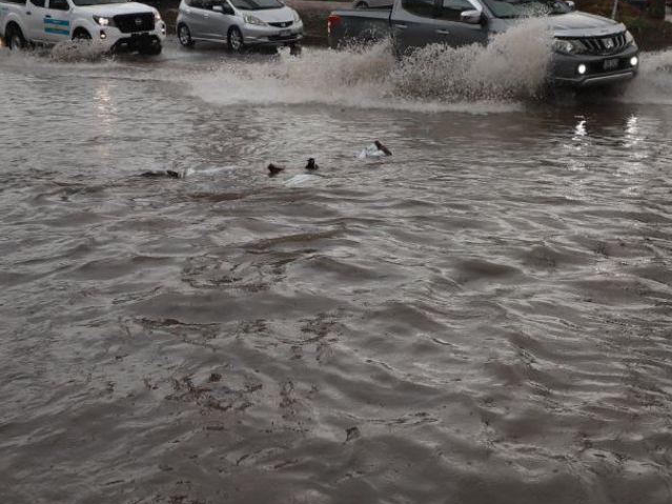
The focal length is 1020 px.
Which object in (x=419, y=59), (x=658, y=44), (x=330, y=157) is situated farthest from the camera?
(x=658, y=44)

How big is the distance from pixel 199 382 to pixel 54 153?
7.24 meters

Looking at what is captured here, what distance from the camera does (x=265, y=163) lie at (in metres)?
10.8

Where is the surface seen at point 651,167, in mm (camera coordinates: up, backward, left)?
(846, -10506, -3106)

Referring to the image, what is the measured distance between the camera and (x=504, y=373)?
5.22 meters

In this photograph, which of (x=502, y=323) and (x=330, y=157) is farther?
(x=330, y=157)

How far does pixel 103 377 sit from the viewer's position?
5131 mm

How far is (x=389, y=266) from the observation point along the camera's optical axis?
7.03 m

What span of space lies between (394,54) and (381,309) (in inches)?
428

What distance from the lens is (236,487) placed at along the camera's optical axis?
4.08 metres

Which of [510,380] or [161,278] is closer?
[510,380]

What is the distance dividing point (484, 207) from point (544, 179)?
4.60 feet

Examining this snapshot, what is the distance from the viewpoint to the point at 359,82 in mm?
16733

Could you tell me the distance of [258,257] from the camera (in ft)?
23.8

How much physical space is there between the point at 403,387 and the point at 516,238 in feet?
9.86

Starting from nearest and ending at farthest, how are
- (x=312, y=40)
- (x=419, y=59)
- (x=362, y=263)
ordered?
(x=362, y=263) < (x=419, y=59) < (x=312, y=40)

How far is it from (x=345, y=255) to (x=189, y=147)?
5.08 meters

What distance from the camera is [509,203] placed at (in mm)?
8932

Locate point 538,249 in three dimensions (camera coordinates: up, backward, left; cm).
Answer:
(2, -744, -142)

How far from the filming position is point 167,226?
26.6ft

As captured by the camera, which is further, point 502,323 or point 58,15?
point 58,15

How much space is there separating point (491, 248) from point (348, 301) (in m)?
1.58

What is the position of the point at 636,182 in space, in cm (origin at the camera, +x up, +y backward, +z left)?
(65, -979, -276)
